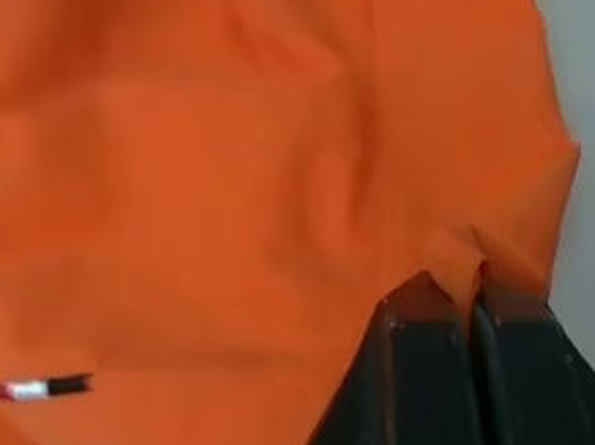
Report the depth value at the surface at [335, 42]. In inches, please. Approx. 7.3 in
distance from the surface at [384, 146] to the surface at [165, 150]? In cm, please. Approx. 4.7 cm
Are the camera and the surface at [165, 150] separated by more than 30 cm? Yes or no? No
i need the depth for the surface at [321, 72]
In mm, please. Approx. 180 mm
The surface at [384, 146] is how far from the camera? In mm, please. Approx. 172 mm
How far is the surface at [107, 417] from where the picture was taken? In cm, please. Approx. 14.5 cm
